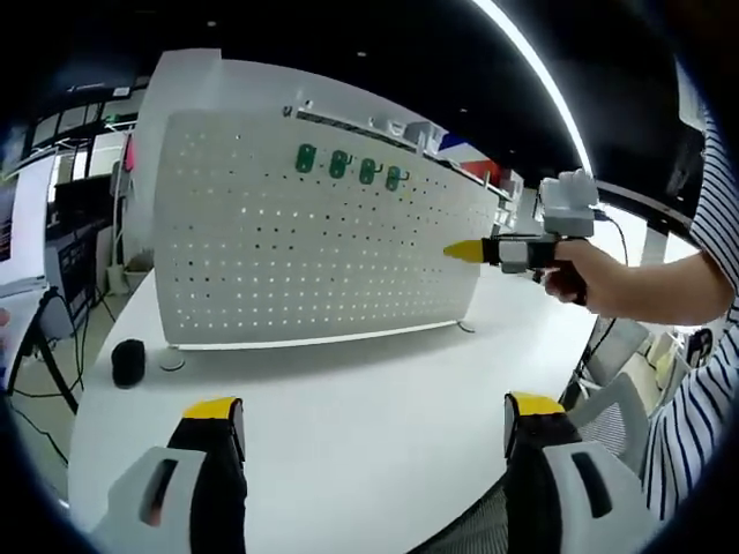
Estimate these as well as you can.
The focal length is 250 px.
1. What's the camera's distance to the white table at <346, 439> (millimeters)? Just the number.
259
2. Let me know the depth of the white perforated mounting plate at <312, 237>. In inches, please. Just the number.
14.4
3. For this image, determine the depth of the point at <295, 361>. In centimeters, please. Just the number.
38.0
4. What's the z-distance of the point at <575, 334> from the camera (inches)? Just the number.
29.5
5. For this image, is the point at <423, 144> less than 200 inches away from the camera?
Yes.
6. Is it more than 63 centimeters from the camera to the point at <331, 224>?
No.
